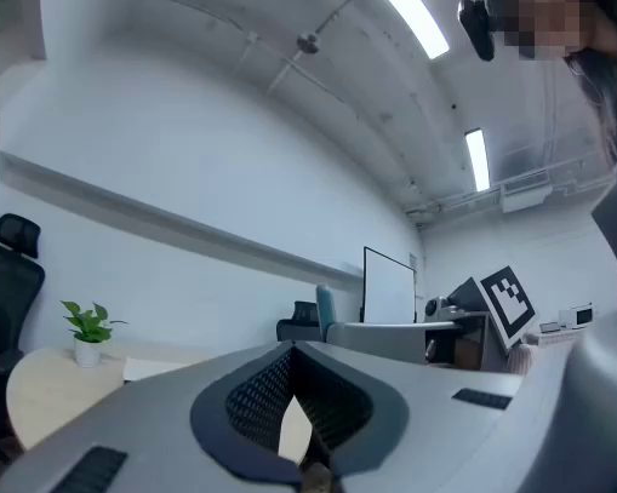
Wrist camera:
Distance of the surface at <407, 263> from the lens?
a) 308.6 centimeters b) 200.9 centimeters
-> a)
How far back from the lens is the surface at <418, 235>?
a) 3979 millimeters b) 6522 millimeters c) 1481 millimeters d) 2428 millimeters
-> a)
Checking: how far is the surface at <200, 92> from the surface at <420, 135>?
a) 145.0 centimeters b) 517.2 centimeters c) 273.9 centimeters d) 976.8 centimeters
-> c)
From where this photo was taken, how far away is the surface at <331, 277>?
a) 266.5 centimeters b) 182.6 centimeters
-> b)
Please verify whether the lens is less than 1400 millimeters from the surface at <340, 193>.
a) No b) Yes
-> a)
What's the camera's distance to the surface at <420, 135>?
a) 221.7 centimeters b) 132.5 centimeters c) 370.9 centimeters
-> a)
